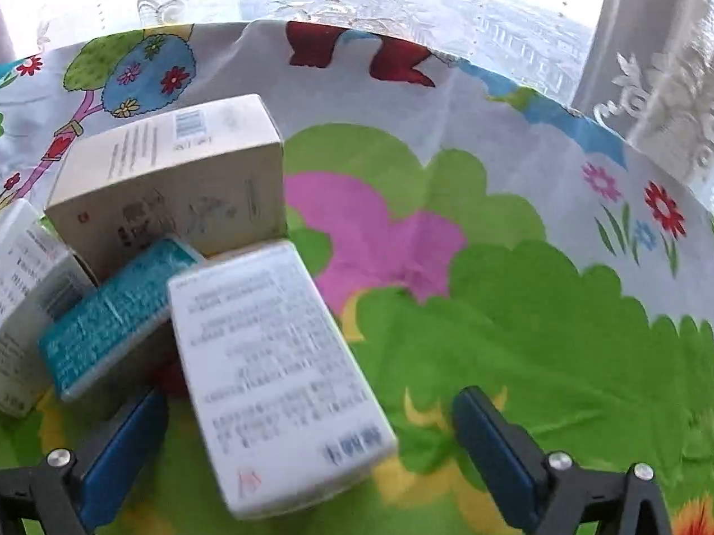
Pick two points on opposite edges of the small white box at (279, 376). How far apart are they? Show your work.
True span ~ 3.9 cm
Edge pixels: (193, 405), (351, 353)
Span in the image = sqrt((351 - 193)**2 + (405 - 353)**2) = 166 px
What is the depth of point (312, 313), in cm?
8.8
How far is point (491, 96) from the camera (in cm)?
16.4
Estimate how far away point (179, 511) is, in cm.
9.0
